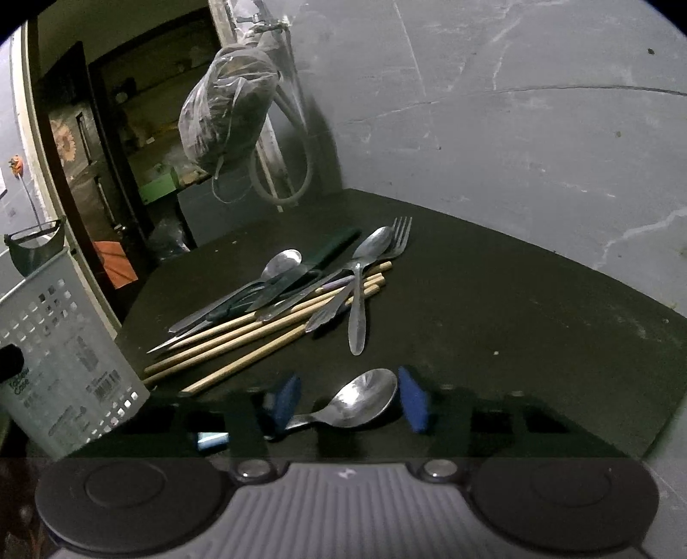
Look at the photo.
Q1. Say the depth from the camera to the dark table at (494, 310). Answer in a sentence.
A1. Seen from the camera, the dark table at (494, 310) lies at a depth of 20.4 cm.

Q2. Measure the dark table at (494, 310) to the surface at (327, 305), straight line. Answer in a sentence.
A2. Taking depth into account, the dark table at (494, 310) and the surface at (327, 305) are 12.7 cm apart.

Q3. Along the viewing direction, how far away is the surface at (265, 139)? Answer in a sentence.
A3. The camera sees the surface at (265, 139) at a depth of 80.5 cm.

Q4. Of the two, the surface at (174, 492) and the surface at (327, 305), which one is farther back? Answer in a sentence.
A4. Out of the surface at (174, 492) and the surface at (327, 305), the one further from the camera is the surface at (327, 305).

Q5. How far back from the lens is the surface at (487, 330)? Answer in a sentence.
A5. The surface at (487, 330) lies at roughly 18.9 cm from the camera.

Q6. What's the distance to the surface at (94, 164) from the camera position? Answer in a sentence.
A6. The surface at (94, 164) has a depth from the camera of 116.0 cm.

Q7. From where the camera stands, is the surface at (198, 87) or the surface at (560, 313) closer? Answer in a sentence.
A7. Of the surface at (198, 87) and the surface at (560, 313), the lower depth value goes to the surface at (560, 313).

